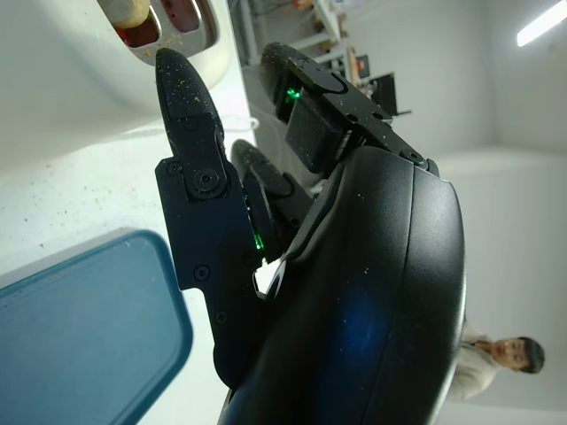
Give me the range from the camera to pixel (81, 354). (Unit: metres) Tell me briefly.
0.22m from the camera.

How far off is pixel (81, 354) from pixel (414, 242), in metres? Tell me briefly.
Around 0.27m.

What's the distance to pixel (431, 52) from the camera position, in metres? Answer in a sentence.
The depth is 3.01m.

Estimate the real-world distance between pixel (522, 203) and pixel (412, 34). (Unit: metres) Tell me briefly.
2.13m or so.

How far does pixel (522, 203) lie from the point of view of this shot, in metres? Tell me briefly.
2.51m.

